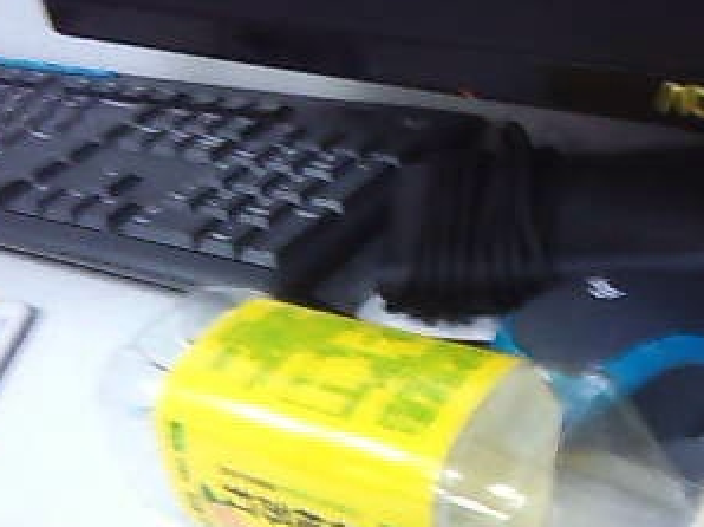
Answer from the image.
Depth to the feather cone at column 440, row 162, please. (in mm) I'd need a view that shows the feather cone, and this one doesn't.
